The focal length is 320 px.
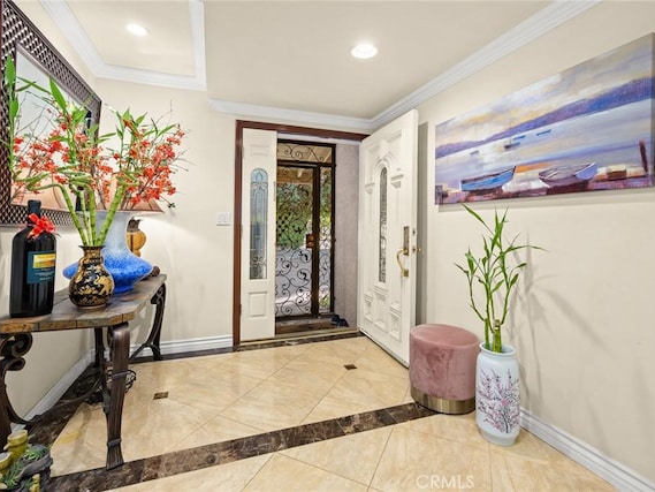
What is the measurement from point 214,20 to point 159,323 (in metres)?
2.24

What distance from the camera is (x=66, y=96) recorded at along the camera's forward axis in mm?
2052

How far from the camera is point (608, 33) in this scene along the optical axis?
1.55m

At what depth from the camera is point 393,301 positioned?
115 inches

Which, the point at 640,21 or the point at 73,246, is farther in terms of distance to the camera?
the point at 73,246

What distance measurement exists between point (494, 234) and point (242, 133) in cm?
239

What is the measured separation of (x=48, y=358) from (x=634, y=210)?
10.7 feet

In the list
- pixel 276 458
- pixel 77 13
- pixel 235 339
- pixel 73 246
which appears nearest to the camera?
pixel 276 458

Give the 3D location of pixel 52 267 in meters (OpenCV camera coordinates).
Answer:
(-1.26, 0.10, 1.44)

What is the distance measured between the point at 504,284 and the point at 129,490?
7.31ft

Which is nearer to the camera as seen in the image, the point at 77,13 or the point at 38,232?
the point at 38,232

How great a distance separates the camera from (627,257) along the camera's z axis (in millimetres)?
1468

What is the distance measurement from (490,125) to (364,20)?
1.00 m

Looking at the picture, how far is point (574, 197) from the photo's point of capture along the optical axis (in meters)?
1.66

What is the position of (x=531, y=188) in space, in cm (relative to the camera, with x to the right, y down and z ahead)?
(114, -32, 184)

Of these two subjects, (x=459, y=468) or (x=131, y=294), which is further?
(x=131, y=294)

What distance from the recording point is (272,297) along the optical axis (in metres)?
3.33

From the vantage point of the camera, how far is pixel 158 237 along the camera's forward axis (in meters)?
2.87

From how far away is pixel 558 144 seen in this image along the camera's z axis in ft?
5.54

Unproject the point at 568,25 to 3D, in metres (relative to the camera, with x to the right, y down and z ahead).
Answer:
(1.24, -1.13, 1.70)

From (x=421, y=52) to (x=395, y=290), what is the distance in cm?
182

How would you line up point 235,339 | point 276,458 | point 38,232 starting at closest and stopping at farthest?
point 38,232 → point 276,458 → point 235,339

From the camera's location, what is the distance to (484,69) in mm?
2194
